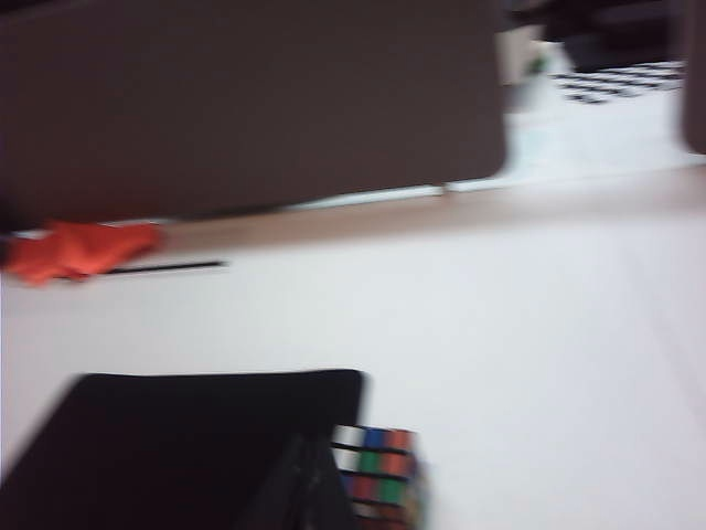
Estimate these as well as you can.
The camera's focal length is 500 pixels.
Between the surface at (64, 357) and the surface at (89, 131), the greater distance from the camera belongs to the surface at (89, 131).
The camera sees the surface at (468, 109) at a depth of 25.8 inches.
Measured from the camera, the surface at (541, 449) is 15.5 inches away.
